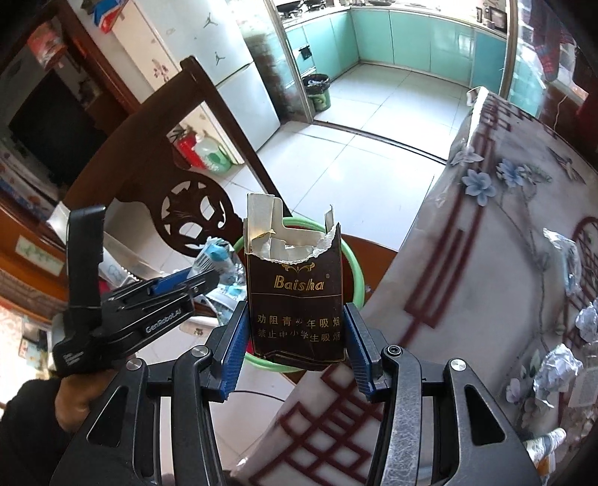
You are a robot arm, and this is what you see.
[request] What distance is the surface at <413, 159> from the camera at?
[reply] 118.5 cm.
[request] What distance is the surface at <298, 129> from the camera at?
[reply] 158.4 cm.
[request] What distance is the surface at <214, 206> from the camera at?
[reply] 46.3 cm.
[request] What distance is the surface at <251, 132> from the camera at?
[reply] 145.8 cm.
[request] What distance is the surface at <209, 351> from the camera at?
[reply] 7.7 cm.
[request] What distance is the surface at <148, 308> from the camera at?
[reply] 13.6 cm.
